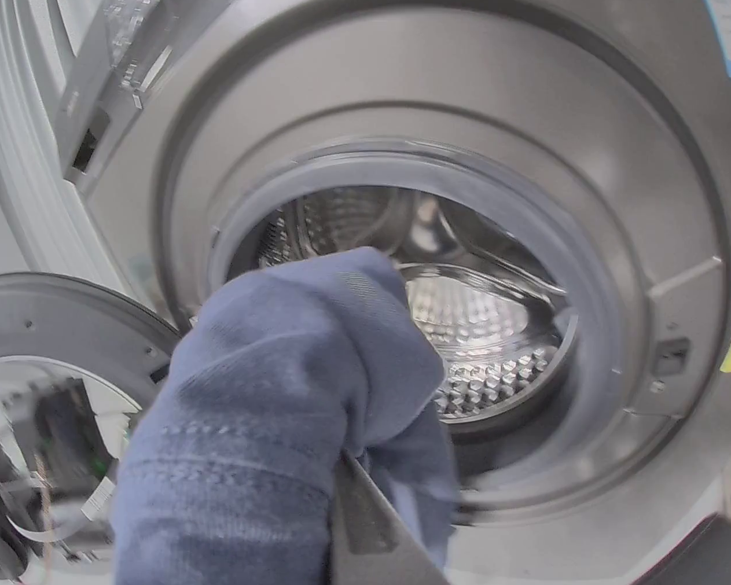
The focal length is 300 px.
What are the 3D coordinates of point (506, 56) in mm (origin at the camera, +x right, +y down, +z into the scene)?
(62, -92, 99)

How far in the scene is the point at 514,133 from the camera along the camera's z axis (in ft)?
0.39

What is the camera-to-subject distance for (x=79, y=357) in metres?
0.20

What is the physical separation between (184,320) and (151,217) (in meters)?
0.13

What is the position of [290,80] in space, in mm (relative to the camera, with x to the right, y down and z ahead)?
(-34, -110, 131)

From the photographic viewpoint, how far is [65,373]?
19.6 centimetres

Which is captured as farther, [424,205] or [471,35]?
[424,205]

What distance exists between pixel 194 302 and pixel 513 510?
1.238 feet

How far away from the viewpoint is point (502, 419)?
0.29 metres

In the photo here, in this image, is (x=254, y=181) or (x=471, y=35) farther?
(x=254, y=181)

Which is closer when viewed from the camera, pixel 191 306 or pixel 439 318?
pixel 191 306

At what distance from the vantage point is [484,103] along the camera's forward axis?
0.376 feet

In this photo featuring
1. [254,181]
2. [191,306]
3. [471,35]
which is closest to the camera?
[471,35]

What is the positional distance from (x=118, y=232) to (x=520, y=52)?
36.6cm

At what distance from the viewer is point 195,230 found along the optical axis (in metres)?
0.22

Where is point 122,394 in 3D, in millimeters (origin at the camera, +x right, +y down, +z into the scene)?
(-239, 110, 232)

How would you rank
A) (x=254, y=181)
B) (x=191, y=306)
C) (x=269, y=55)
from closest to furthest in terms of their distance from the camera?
(x=269, y=55), (x=254, y=181), (x=191, y=306)

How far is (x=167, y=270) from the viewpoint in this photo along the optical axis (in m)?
0.26

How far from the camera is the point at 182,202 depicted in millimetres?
204

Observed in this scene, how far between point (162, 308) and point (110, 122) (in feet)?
0.67

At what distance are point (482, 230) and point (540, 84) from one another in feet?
1.07

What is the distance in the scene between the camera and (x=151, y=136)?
0.17 m

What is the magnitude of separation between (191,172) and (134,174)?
68 millimetres
